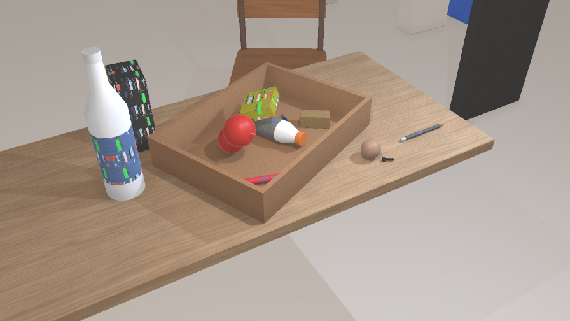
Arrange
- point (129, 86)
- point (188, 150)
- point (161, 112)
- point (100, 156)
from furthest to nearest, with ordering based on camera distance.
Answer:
1. point (161, 112)
2. point (188, 150)
3. point (129, 86)
4. point (100, 156)

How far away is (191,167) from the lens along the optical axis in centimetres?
102.2

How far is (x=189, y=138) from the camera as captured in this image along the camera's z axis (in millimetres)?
1162

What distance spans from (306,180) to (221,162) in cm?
19.3

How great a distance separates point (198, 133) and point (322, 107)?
0.308 meters

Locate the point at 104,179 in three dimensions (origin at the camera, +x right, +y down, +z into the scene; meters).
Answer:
(-0.349, 0.037, 1.008)

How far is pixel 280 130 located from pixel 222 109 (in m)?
0.172

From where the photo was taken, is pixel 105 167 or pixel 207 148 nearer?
pixel 105 167

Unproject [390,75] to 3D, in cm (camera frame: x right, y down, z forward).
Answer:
(28.4, -22.9, 141.0)

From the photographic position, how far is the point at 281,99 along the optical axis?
1.313m

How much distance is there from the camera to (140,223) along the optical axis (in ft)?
3.196

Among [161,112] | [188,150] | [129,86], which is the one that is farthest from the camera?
[161,112]

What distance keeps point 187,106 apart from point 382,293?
111.6cm

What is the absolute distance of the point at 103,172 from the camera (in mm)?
990

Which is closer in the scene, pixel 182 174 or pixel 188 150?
pixel 182 174

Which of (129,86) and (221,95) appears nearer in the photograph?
(129,86)

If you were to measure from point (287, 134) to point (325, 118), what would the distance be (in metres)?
0.113

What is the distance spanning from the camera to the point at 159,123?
1.238 meters

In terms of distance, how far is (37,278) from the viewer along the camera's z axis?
874 millimetres

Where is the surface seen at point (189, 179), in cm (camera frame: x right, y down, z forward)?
(-19.2, 3.8, 105.0)

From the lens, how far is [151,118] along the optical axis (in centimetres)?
111.3

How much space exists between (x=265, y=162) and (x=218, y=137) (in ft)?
0.369

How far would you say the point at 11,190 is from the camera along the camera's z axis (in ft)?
3.447
